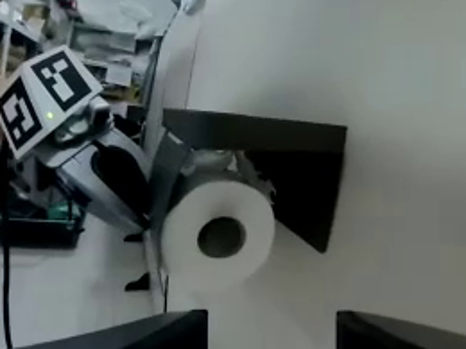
width of the toilet paper roll at pixel (217, 233)? I need it in inches. The width of the toilet paper roll at pixel (217, 233) is 3.3 inches.
Please report the distance between the lens and the toilet paper roll at pixel (217, 233). I need it in inches. Seen from the camera, the toilet paper roll at pixel (217, 233) lies at a depth of 8.0 inches.
